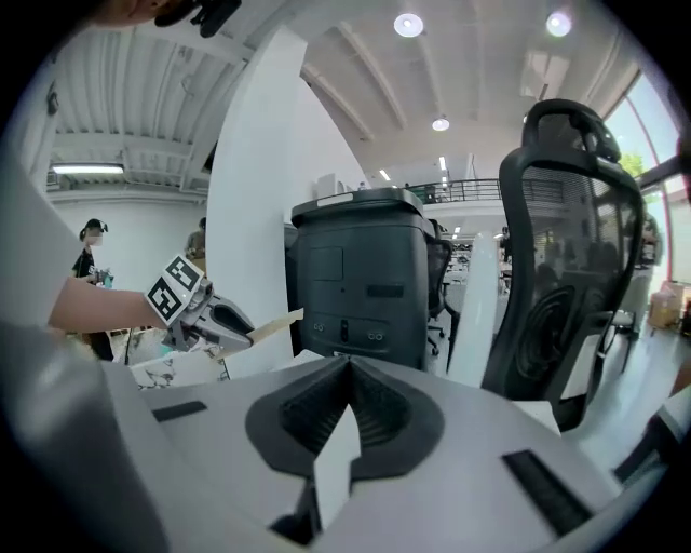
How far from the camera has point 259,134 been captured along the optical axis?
0.44m

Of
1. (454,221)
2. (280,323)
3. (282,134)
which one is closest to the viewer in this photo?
(280,323)

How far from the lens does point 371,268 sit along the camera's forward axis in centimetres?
53.4

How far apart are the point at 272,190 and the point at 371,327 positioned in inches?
24.18

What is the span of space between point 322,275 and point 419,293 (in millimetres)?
352

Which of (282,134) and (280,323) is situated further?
(282,134)

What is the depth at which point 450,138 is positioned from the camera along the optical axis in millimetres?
3698

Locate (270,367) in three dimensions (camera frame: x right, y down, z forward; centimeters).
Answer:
(-31.8, 37.1, 57.3)

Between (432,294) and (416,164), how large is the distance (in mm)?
5407

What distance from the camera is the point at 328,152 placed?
2020 millimetres

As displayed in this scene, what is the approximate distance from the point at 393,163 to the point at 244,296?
6141 millimetres

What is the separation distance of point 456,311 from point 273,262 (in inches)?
26.12

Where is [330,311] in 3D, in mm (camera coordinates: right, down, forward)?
(-68, 134, 605)

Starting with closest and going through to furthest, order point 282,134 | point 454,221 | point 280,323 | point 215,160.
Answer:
point 280,323
point 215,160
point 282,134
point 454,221

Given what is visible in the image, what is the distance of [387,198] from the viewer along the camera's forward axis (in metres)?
0.45

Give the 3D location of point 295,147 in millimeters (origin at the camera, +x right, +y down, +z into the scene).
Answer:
(-608, -1461, 1515)

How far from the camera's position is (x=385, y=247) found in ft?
1.70

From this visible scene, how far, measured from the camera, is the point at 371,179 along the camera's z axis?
5.45 meters

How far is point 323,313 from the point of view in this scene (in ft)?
2.04

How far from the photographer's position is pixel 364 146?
4947 mm

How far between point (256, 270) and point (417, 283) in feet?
1.78

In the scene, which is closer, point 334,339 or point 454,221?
point 334,339
